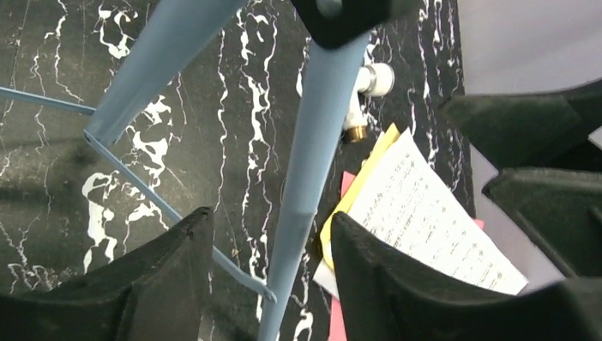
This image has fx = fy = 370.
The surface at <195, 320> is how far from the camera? 122 mm.
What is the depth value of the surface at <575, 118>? 226 mm.
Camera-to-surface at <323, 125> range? 106 mm.
